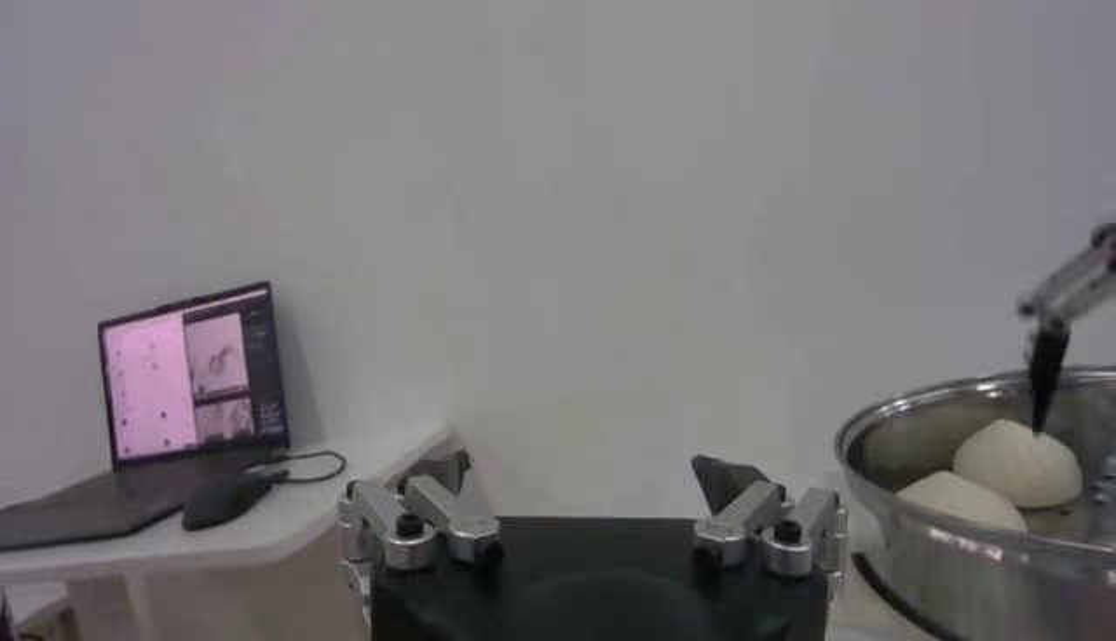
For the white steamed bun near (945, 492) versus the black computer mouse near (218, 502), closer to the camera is the white steamed bun.
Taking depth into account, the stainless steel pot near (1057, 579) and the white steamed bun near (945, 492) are 11.3cm apart.
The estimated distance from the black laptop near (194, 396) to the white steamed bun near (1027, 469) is 102.8cm.
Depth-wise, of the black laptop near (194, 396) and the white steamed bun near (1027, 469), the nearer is the white steamed bun.
